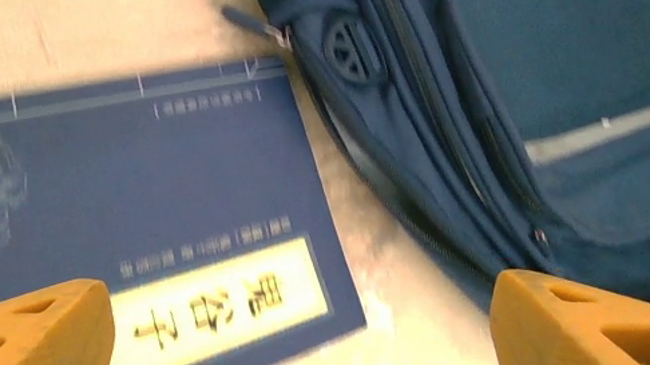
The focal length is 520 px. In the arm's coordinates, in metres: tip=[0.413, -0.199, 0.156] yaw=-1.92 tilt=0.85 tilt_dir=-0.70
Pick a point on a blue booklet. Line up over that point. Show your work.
Blue booklet: at (98, 205)
Going straight down, the gripper lands at: (183, 291)
Offset right in the picture ~ -0.035 m
Offset up in the picture ~ 0.031 m
Picture right, in the arm's axes = (cos(yaw), sin(yaw)) = (cos(-1.92), sin(-1.92)) = (-0.342, -0.940)
Picture up, in the arm's axes = (-sin(yaw), cos(yaw)) = (0.940, -0.342)
Move = offset right * picture right + offset up * picture up = -0.035 * (-0.342, -0.940) + 0.031 * (0.940, -0.342) = (0.041, 0.022) m
Target = tip + move = (0.413, -0.199) + (0.041, 0.022) = (0.454, -0.177) m
Length of the move = sqrt(0.041**2 + 0.022**2) = 0.047 m
Lined up already (within 0.02 m)? 0.047 >= 0.02, so no
